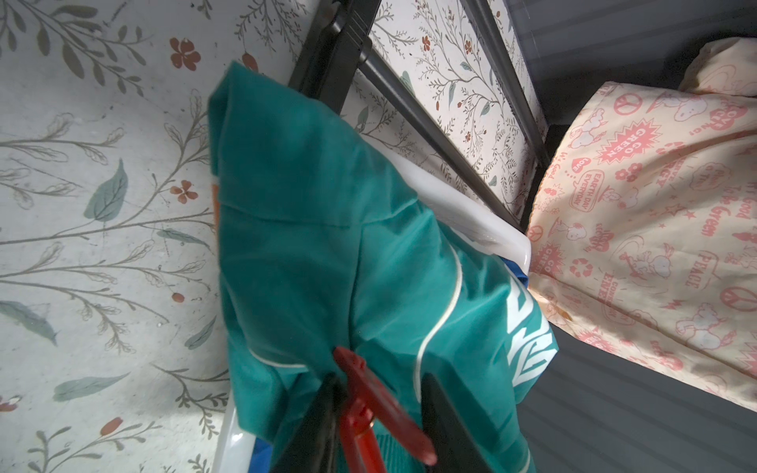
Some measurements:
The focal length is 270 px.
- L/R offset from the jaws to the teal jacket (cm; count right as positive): -1.3
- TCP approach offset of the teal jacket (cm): 2.5
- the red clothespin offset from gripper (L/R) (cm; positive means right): -0.2
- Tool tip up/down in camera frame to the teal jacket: up
